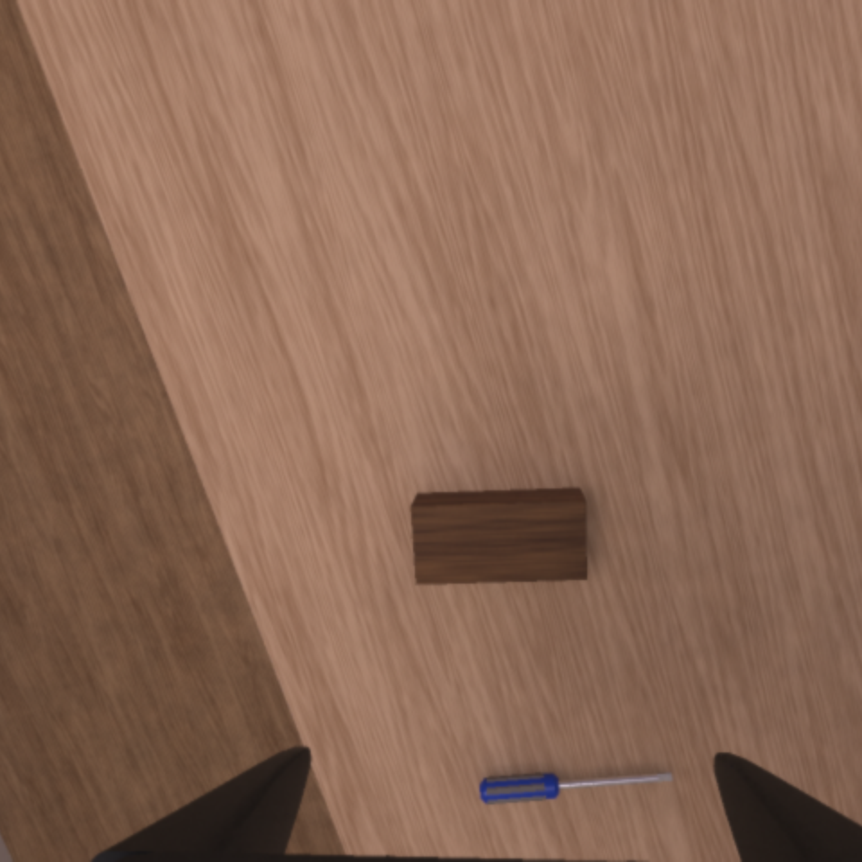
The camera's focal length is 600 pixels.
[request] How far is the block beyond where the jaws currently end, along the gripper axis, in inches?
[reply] 9.1 inches
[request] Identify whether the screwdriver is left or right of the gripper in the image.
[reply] Right
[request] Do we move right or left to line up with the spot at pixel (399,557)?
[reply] Left
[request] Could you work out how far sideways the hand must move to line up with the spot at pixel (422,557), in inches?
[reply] Left 2.1 inches
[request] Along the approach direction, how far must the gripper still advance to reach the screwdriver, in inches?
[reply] 10.0 inches
